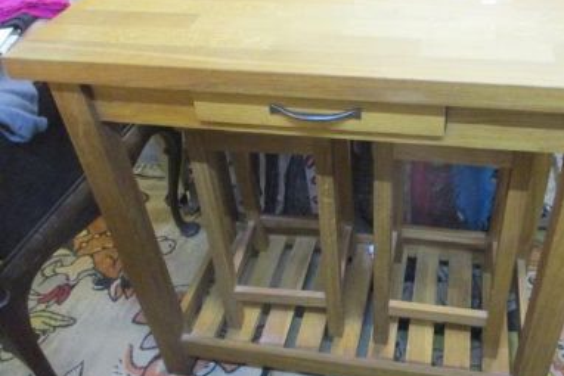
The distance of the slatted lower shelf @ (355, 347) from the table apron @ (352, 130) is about 0.66 meters.
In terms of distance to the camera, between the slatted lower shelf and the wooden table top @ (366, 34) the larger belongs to the slatted lower shelf.
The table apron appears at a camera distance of 1.22 meters.
